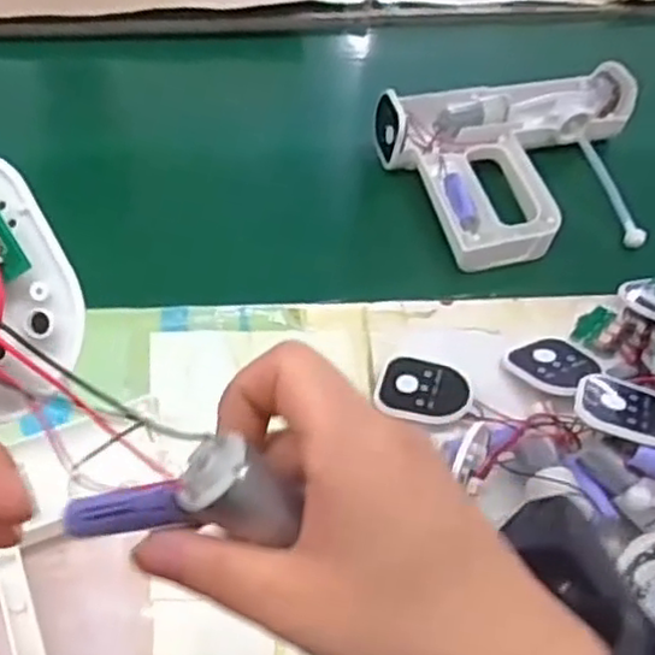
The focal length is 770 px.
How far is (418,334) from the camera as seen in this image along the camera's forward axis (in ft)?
1.85

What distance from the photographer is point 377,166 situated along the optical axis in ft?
2.35

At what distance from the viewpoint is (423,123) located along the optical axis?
0.72m

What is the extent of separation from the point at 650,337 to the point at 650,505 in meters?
0.16

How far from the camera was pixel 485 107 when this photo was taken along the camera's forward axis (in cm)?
72.6

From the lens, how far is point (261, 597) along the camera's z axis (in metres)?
0.19

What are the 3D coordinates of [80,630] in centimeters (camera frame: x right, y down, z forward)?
(-13.0, 16.0, 37.0)

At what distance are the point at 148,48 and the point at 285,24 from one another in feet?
0.49

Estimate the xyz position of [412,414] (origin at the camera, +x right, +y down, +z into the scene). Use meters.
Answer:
(0.049, 0.059, 0.499)

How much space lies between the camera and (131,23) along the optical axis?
2.689 ft

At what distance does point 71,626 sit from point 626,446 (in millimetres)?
312

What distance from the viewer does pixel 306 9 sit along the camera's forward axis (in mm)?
862

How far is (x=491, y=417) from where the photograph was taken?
501mm

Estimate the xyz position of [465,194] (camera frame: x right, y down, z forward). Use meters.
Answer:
(0.096, -0.092, 0.651)

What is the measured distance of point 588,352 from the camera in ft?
1.81

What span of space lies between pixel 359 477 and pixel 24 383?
85 millimetres

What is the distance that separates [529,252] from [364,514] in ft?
1.57
